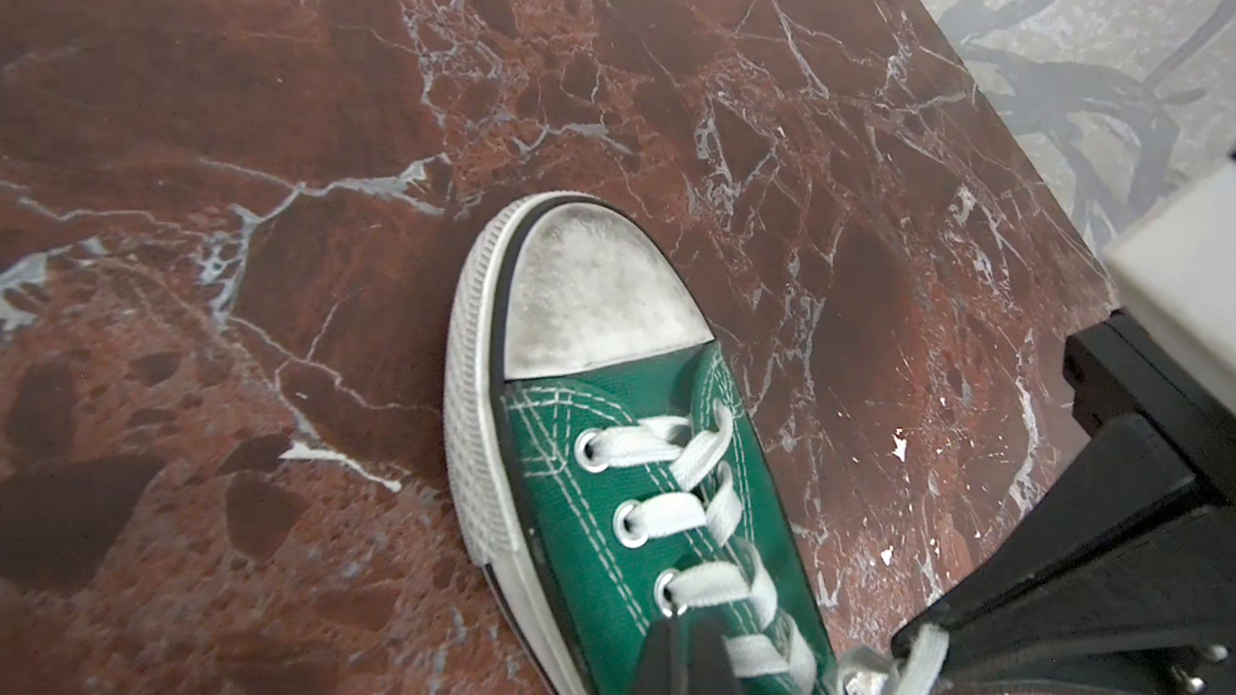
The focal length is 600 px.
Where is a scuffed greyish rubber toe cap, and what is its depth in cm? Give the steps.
Pixel: (597, 300)
Opposite edges: (572, 202), (609, 364)
Size in pixels = √((609 − 572)² + (364 − 202)²) = 166 px
Real size ≈ 4.5 cm
Depth = focal length × real size / size in pixels = 600 × 4.5 / 166 = 16.3 cm
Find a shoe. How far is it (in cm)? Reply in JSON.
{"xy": [621, 513], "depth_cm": 13.7}
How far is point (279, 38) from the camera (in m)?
0.18
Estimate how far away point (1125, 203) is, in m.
0.59
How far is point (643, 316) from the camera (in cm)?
16.4
